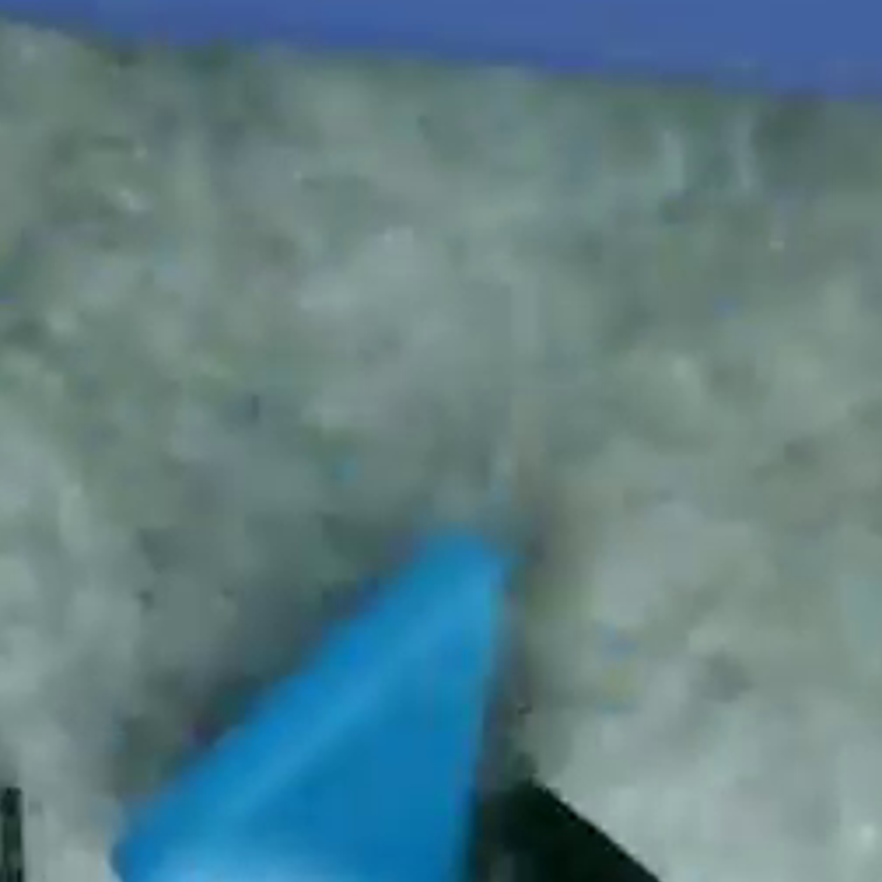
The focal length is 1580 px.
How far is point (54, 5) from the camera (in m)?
0.09
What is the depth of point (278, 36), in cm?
8.6
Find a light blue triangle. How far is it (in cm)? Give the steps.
Position in the image: (323, 820)
Edge pixels: (160, 791), (472, 837)
Span in the image = √((472 - 160)² + (837 - 791)²) = 315 px
Real span ≈ 2.2 cm
Depth = focal length × real span / span in the image = 1580 × 2.2 / 315 = 11.0 cm
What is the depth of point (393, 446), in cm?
10.5
